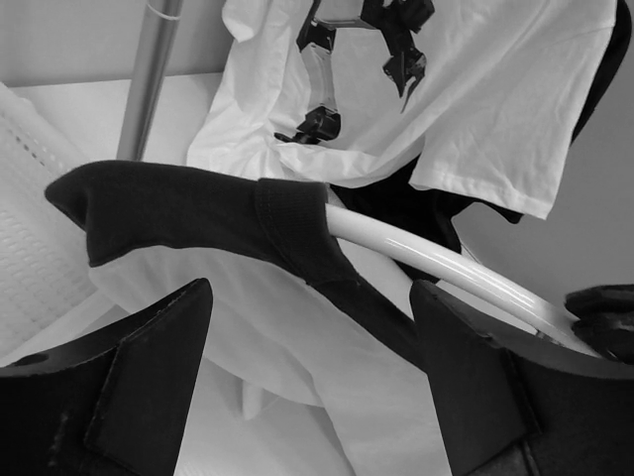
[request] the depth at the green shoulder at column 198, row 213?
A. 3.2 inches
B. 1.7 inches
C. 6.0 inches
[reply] C
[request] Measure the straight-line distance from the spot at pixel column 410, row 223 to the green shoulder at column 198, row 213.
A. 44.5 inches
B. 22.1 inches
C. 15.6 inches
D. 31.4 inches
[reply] B
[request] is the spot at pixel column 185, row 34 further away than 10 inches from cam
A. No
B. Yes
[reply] B
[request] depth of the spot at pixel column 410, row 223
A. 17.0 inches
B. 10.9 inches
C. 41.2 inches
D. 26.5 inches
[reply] D
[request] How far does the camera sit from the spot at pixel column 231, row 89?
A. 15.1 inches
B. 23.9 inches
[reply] B
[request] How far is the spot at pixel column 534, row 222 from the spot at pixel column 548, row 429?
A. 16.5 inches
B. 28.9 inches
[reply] B
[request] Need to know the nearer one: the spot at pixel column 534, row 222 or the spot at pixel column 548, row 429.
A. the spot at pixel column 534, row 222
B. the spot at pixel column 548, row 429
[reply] B
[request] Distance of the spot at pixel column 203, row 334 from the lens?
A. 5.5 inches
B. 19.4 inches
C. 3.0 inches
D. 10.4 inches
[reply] A
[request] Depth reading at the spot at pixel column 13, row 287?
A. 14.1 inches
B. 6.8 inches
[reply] A
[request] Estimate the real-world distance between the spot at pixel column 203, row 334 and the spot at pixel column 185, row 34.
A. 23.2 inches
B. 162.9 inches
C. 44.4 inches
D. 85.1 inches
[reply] A
